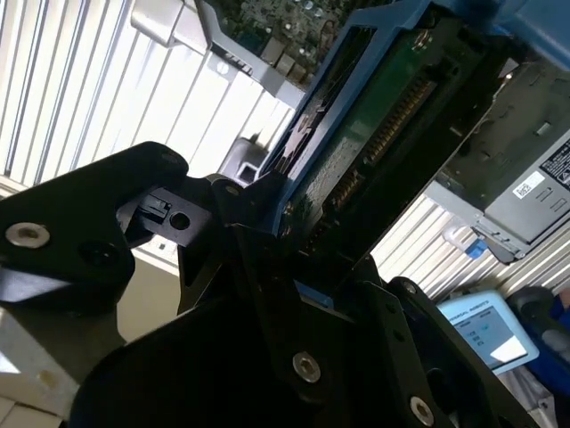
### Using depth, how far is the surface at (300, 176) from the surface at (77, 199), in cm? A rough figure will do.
About 7cm apart.

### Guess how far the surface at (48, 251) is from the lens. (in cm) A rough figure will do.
Around 6cm.

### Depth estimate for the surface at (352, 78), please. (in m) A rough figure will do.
Approximately 0.12m.

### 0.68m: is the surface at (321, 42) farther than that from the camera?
No.

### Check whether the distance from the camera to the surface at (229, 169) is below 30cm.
No.

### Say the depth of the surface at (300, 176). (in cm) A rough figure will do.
It's about 13cm away.

